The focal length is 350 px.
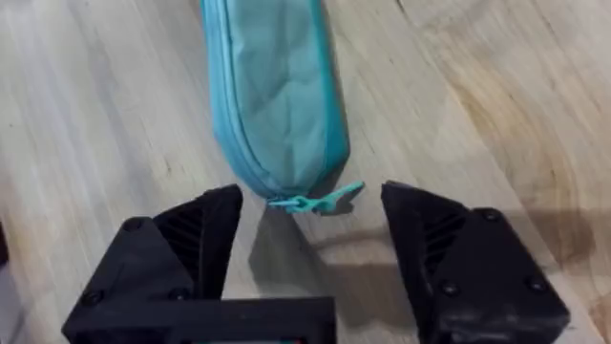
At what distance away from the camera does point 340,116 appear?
0.743 ft

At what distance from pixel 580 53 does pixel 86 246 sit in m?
0.386

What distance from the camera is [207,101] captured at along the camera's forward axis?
0.897 ft

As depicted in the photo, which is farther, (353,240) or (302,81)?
(353,240)

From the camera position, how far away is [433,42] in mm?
223

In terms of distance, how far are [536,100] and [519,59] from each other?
0.087 ft

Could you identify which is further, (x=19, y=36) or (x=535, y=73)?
(x=19, y=36)

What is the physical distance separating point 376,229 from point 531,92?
0.403 feet

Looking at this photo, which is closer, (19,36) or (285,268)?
(285,268)

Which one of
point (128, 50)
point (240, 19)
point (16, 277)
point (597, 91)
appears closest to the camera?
point (240, 19)

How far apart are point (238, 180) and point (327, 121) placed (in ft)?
0.290

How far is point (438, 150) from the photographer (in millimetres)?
218

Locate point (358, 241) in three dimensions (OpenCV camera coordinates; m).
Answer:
(0.032, 0.049, 0.229)

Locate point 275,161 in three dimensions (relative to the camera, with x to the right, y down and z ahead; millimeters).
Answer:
(-18, -3, 186)

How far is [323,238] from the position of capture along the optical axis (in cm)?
23.7

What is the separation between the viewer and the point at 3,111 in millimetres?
347

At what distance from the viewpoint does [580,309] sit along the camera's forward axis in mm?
189

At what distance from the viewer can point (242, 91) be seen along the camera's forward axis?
174mm

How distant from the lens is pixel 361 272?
228mm

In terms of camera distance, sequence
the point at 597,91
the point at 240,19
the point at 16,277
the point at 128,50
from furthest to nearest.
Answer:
1. the point at 16,277
2. the point at 128,50
3. the point at 597,91
4. the point at 240,19

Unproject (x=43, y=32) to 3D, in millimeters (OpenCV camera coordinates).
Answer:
(-257, -130, 336)

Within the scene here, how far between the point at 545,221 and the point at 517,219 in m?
0.014

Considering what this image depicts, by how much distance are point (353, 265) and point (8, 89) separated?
377mm
